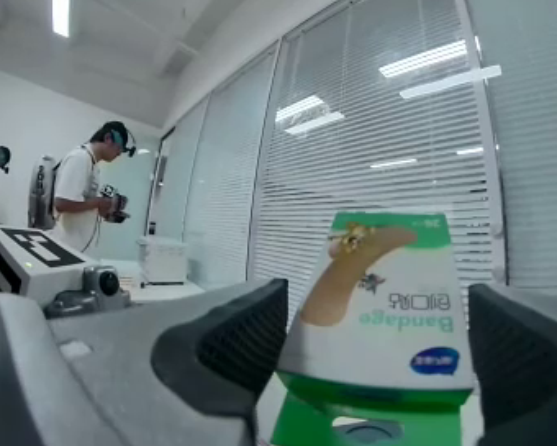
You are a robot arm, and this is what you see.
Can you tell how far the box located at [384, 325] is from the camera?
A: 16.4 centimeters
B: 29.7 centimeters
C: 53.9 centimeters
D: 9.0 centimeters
D
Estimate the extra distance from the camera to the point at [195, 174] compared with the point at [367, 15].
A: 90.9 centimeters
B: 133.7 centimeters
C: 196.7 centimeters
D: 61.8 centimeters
B
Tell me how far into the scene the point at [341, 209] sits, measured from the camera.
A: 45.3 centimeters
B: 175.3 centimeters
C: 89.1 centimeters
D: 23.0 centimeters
C
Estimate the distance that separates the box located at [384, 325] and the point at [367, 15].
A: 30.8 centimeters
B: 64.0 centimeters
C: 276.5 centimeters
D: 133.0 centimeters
D
